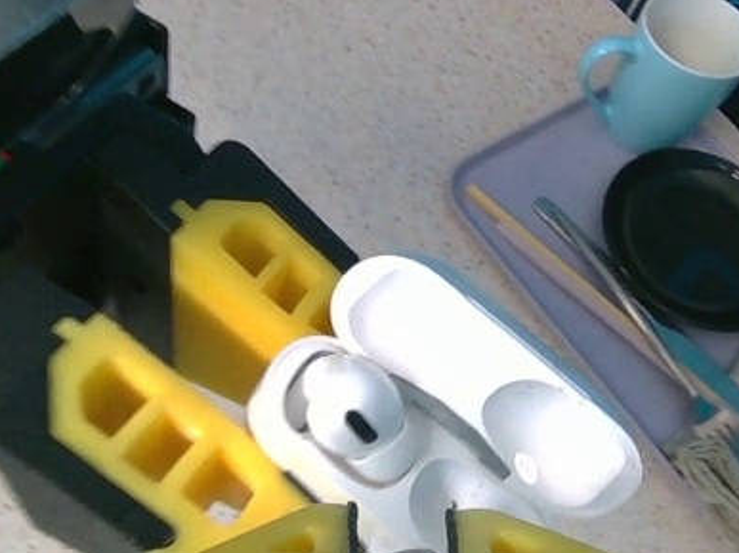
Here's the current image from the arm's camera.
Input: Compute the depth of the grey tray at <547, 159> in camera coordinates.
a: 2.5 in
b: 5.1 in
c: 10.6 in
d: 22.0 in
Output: d
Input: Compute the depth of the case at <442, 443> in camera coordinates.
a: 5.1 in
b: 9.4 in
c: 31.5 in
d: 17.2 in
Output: a
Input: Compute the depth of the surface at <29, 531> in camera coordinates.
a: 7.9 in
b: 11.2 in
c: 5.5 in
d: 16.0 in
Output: d
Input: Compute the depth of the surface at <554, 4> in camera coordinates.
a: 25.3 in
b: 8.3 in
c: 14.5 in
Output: a
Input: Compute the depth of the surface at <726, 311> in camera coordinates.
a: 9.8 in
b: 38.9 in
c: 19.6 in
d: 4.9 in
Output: c
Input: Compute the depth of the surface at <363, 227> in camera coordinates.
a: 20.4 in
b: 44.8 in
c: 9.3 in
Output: a
